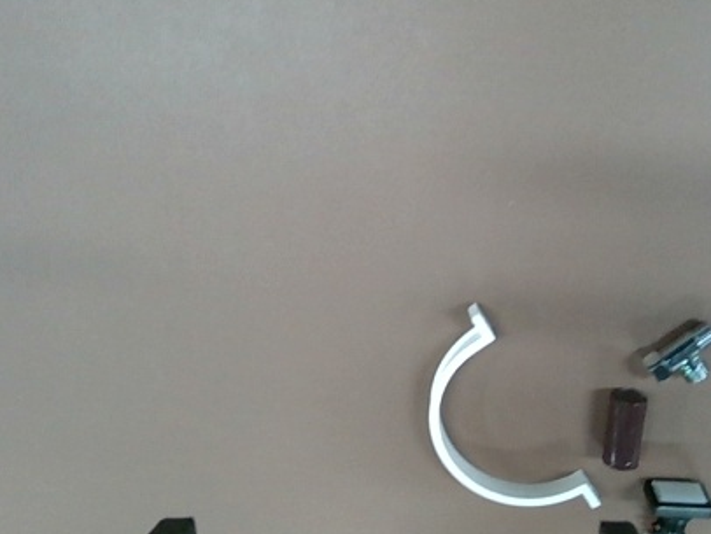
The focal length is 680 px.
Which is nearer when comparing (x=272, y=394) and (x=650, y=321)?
(x=650, y=321)

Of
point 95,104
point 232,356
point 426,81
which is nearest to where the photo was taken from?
point 426,81

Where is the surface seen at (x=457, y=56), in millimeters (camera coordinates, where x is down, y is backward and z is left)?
(-148, -481, -73)

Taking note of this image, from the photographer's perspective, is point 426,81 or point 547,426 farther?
point 547,426

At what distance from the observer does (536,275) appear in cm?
51.2

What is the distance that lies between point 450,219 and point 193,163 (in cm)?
19.5

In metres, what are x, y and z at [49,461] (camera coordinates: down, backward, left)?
(0.167, -0.606, 0.260)

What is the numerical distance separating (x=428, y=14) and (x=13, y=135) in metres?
0.317

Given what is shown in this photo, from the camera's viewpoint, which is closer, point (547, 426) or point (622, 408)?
point (622, 408)

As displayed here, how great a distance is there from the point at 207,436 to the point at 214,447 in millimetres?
11

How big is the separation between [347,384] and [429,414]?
72mm

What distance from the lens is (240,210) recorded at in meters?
0.529

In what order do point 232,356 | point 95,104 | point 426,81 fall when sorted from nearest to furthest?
point 426,81 < point 95,104 < point 232,356

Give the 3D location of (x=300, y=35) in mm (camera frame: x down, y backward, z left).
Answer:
(-162, -492, 37)

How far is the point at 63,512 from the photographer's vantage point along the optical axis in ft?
2.026

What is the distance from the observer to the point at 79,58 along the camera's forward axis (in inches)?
20.34

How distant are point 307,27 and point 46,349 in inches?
13.04

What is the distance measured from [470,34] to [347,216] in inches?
6.20

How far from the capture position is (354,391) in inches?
21.84

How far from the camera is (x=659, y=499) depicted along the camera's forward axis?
0.521m

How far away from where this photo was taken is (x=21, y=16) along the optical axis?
0.515 meters

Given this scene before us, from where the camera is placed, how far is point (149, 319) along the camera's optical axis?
0.561m

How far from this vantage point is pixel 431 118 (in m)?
0.493
